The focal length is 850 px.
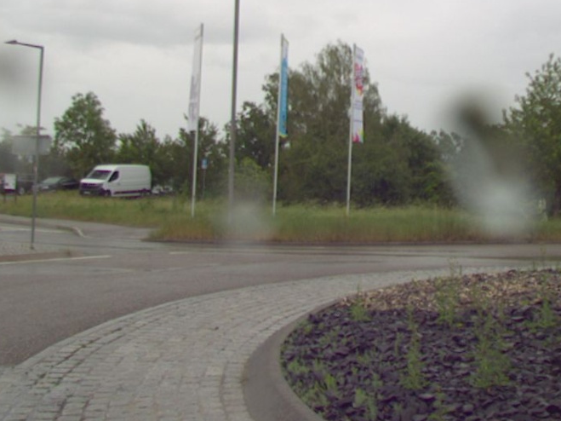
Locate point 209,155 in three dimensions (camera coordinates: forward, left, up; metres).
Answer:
(63.40, 5.19, 4.02)

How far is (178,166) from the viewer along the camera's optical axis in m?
65.6

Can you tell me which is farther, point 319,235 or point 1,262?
point 319,235

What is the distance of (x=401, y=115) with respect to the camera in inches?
2650

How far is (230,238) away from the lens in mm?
25526

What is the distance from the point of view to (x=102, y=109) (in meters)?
63.1

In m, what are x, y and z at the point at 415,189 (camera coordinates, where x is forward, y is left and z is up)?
(61.84, -9.99, 1.54)

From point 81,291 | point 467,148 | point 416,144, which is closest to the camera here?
point 81,291

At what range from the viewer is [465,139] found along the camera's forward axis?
69772mm

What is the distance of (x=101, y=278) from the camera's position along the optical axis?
14.9 meters

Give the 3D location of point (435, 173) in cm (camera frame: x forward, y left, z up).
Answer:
(6115, -1133, 264)

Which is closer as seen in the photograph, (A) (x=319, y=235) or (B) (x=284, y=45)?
(A) (x=319, y=235)

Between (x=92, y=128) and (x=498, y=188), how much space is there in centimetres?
2856

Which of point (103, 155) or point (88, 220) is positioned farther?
point (103, 155)

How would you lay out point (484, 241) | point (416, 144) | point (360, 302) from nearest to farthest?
1. point (360, 302)
2. point (484, 241)
3. point (416, 144)

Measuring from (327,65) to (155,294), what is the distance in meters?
49.8

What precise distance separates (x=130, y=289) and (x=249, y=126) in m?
65.3

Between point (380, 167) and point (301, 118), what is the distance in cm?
1038

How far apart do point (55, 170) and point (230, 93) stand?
53931 mm

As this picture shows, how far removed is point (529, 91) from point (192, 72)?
537 inches

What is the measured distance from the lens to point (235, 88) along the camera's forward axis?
86.2 ft

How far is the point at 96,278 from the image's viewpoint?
14.9m

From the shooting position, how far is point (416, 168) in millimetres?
64673
